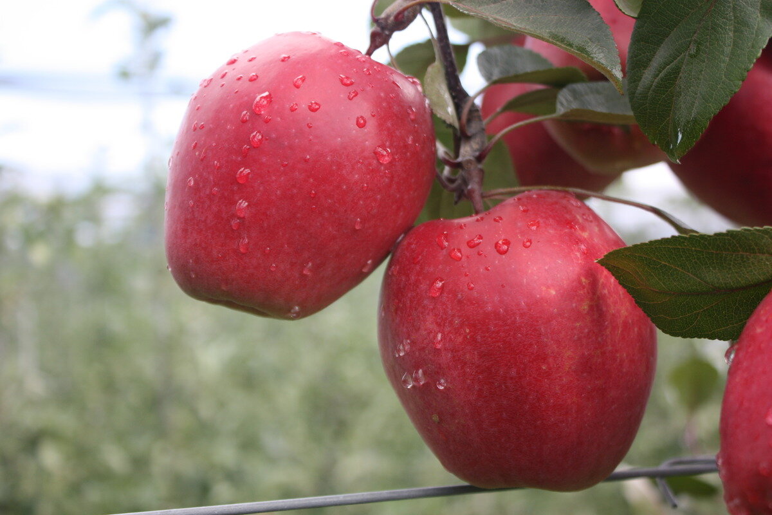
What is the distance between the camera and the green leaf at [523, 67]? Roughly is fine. 34 centimeters
